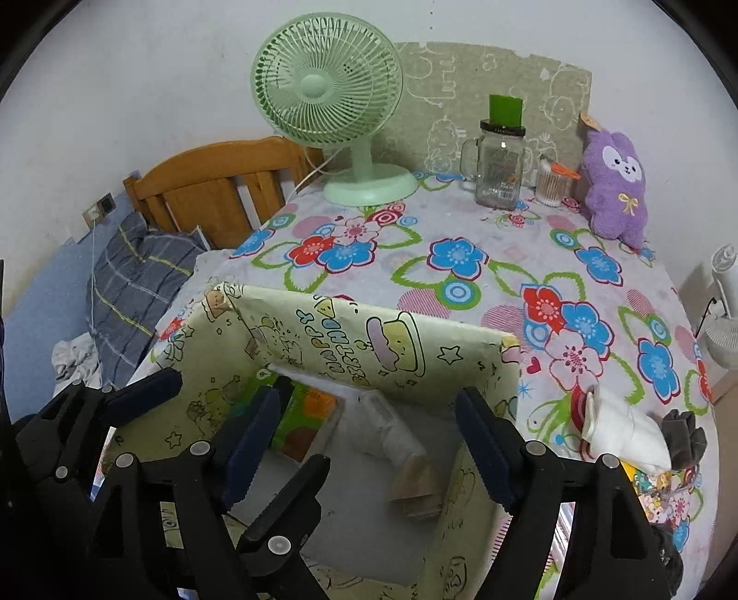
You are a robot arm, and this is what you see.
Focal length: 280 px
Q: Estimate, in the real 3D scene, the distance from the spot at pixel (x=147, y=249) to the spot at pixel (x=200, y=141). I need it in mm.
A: I'd say 437 mm.
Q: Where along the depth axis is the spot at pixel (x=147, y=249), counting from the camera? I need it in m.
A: 0.775 m or so.
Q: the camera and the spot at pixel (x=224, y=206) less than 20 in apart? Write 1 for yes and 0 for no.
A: 0
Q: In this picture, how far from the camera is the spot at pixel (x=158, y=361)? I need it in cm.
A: Depth: 14.1 cm.
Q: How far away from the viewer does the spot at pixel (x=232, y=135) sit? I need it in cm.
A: Estimated at 57.5 cm.
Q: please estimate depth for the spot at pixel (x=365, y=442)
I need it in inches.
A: Around 7.0 in.
